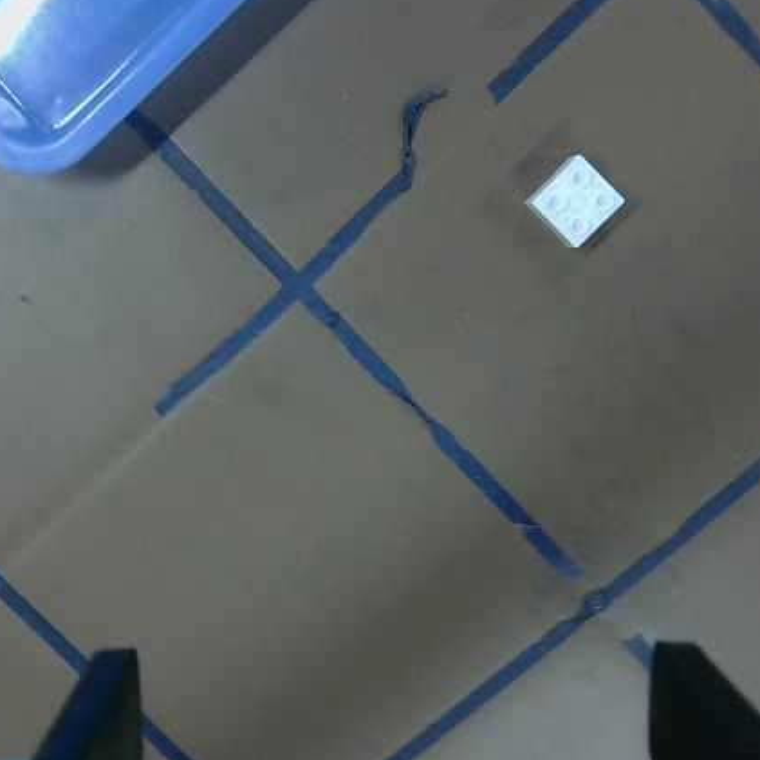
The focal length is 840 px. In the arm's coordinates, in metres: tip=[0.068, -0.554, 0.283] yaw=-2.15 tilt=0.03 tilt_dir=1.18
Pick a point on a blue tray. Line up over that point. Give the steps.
Blue tray: pixel (38, 33)
Where the gripper would land: (369, 408)
Offset right in the image ~ -0.162 m
Offset up in the image ~ 0.194 m
Image right, in the arm's axes = (cos(yaw), sin(yaw)) = (cos(-2.15), sin(-2.15)) = (-0.547, -0.837)
Image up, in the arm's axes = (-sin(yaw), cos(yaw)) = (0.837, -0.547)
Move = offset right * image right + offset up * image up = -0.162 * (-0.547, -0.837) + 0.194 * (0.837, -0.547) = (0.251, 0.029) m
Goal = tip + move = (0.068, -0.554) + (0.251, 0.029) = (0.319, -0.525) m
Distance to move = sqrt(0.251**2 + 0.029**2) = 0.253 m
Lined up to begin with (within 0.02 m)? 0.253 >= 0.02, so no
